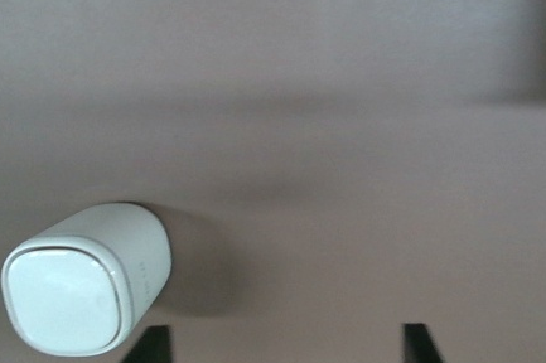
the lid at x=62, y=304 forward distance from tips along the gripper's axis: 0.310 meters.
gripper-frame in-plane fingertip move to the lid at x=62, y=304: Left by 0.251 meters, down by 0.131 meters.
